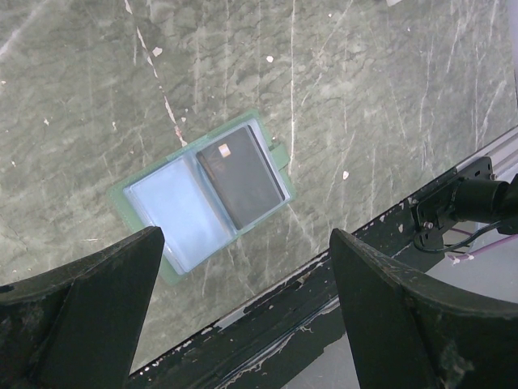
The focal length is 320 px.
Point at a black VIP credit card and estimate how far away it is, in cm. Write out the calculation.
Pixel: (238, 169)
Edges: (221, 138), (264, 214)
Apparent span = sqrt((264 - 221)**2 + (214 - 138)**2) = 87 px
True span ~ 8.6 cm
Depth = focal length * true span / apparent span = 320 * 8.6 / 87 = 31.6 cm
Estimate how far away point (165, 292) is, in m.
0.293
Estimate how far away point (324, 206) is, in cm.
37.3
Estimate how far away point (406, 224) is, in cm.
44.4
